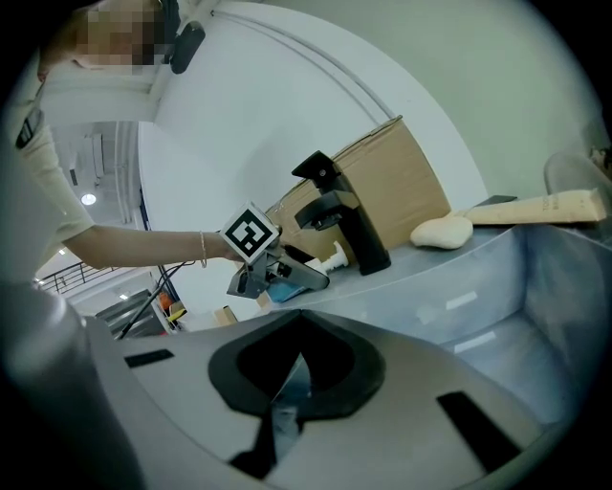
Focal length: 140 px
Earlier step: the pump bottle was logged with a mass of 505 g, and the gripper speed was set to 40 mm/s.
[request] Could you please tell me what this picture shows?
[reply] It is a fisheye view of a person reaching out with a device bearing a black-and-white square marker, near a cardboard sheet or box, a black stand and a blue-grey basin.
[request] Is the bottle at pixel [336, 258] nearer to the camera than point [429, 225], or the other way round?
[reply] Point [429, 225].
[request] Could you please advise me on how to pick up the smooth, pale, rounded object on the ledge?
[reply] Grip it gently but securely around its sides, as its smooth surface may be slippery.
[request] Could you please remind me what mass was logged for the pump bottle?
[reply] The logged mass was 505 g.
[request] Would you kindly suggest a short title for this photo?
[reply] A Gripper's View of a Helping Hand at the Basin.
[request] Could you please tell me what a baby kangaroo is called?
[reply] A baby kangaroo is called a joey.
